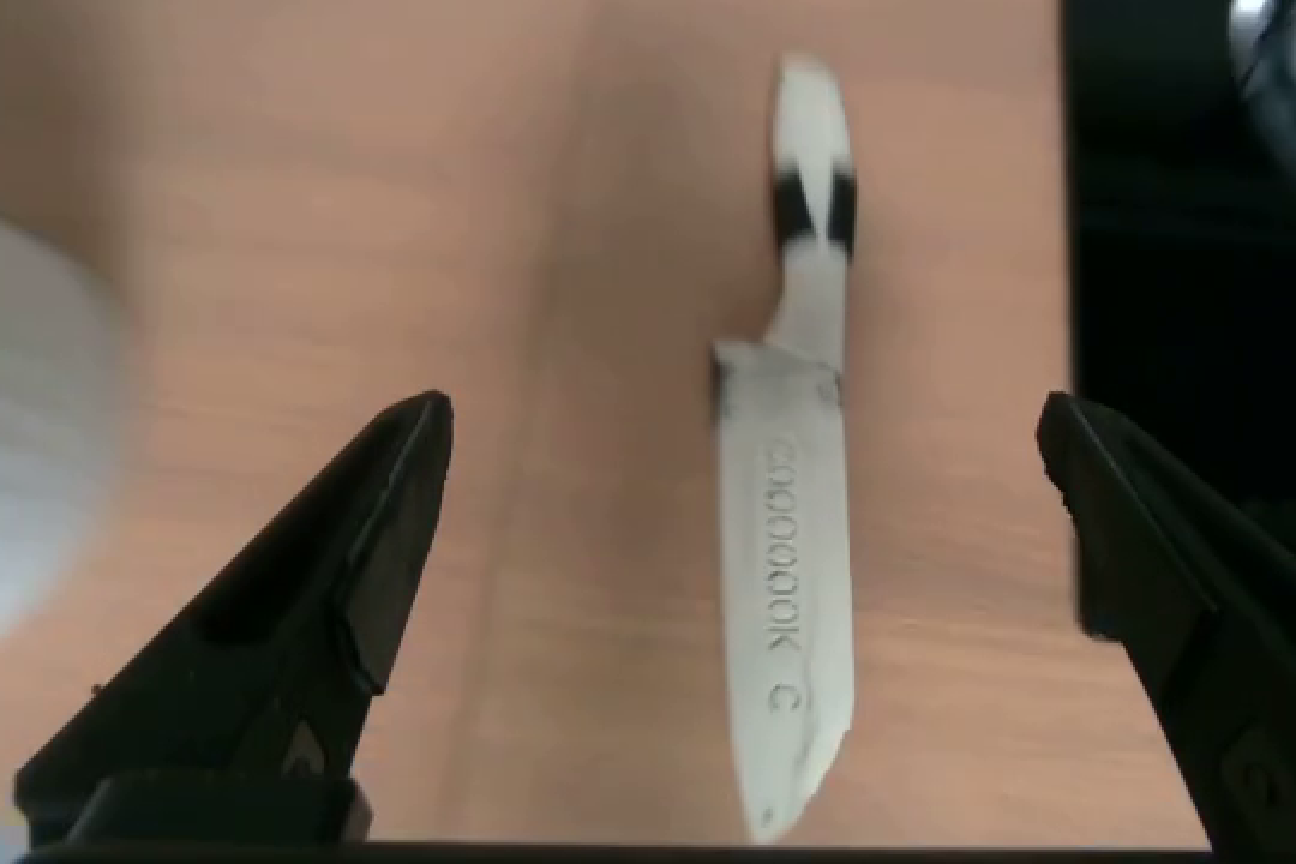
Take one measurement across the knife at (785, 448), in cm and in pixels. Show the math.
Physical span ≈ 4.5 cm
Edges: (718, 448), (843, 449)
Span in the image = √((843 − 718)² + (449 − 448)²) = 125 px
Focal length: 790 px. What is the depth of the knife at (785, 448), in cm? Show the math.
Depth = focal length × physical span / span in the image = 790 × 4.5 / 125 = 28.4 cm
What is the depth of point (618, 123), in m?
0.341
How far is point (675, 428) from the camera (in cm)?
29.5
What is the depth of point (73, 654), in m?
0.264
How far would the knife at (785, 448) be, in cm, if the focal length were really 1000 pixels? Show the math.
Depth = focal length × physical span / span in the image = 1000 × 4.5 / 125 = 36.0 cm
